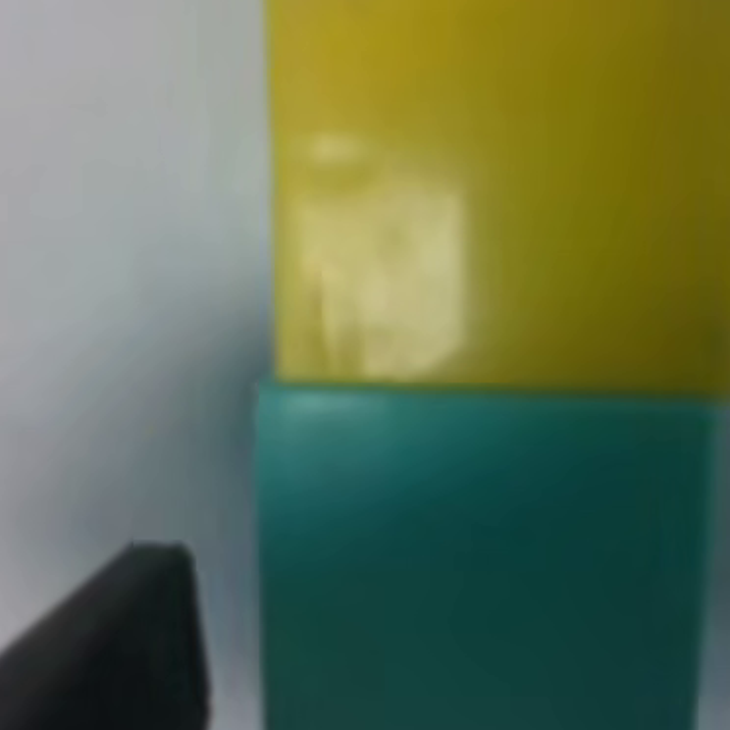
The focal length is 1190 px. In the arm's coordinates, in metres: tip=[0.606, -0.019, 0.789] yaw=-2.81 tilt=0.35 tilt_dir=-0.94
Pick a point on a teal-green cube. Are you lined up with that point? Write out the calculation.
Teal-green cube: at (481, 575)
Going straight down, the gripper lands at: (539, 587)
Gap right in the image ≈ -0.004 m
Gap up in the image ≈ 0.006 m
Image right, in the arm's axes = (cos(yaw), sin(yaw)) = (cos(-2.81), sin(-2.81)) = (-0.946, -0.326)
Image up, in the arm's axes = (-sin(yaw), cos(yaw)) = (0.326, -0.946)
Move = gap right · image right + gap up · image up = -0.004 · (-0.946, -0.326) + 0.006 · (0.326, -0.946) = (0.006, -0.004) m
New position = tip + move = (0.606, -0.019) + (0.006, -0.004) = (0.612, -0.023) m
Distance to move = √(0.006² + (-0.004)²) = 0.007 m
Lined up (within 0.02 m)? 0.007 < 0.02, so yes
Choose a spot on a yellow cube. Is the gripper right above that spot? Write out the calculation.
Yellow cube: at (521, 144)
Going straight down, the gripper lands at: (539, 587)
Gap right in the image ≈ -0.001 m
Gap up in the image ≈ 0.044 m
Image right, in the arm's axes = (cos(yaw), sin(yaw)) = (cos(-2.81), sin(-2.81)) = (-0.946, -0.326)
Image up, in the arm's axes = (-sin(yaw), cos(yaw)) = (0.326, -0.946)
Move = gap right · image right + gap up · image up = -0.001 · (-0.946, -0.326) + 0.044 · (0.326, -0.946) = (0.015, -0.041) m
New position = tip + move = (0.606, -0.019) + (0.015, -0.041) = (0.621, -0.060) m
Distance to move = √(0.015² + (-0.041)²) = 0.044 m
Lined up (within 0.02 m)? 0.044 ≥ 0.02, so no
